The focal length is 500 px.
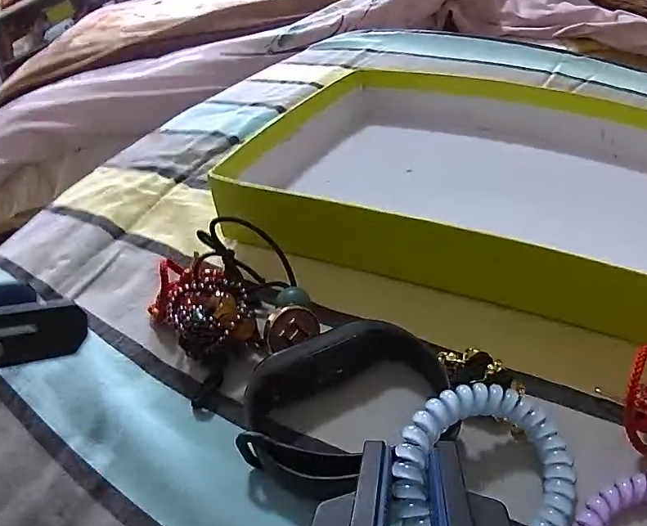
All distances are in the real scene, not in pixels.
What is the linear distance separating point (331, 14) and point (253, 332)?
70.9cm

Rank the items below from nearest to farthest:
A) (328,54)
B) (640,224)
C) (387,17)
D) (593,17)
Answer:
(640,224) < (328,54) < (387,17) < (593,17)

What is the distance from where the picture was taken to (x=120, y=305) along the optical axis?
0.217 metres

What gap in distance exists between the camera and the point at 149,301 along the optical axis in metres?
0.216

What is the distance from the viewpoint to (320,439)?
5.90 inches

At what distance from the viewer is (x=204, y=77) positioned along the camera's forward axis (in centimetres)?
68.5

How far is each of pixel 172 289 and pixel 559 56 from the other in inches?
15.45

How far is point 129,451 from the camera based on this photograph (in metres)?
0.155

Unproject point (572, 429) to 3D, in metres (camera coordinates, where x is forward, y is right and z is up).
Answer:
(0.135, 0.076, -0.050)

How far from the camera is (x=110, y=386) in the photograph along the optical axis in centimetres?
17.9

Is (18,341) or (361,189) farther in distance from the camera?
(361,189)

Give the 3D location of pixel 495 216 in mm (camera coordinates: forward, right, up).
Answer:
(220, 77, 22)

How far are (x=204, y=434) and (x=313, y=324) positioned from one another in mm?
54

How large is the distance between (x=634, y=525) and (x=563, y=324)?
8.0 cm

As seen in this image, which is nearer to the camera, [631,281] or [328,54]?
[631,281]

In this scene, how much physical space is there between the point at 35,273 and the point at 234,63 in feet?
1.739

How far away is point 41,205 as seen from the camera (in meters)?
0.702

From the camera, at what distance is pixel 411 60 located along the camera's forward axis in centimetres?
41.7

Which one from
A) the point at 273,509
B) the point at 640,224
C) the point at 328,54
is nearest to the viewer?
the point at 273,509

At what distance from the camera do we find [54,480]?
149mm

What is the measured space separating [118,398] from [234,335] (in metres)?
0.053

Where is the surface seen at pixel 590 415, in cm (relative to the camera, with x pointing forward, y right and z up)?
(13.7, 8.4, -4.7)
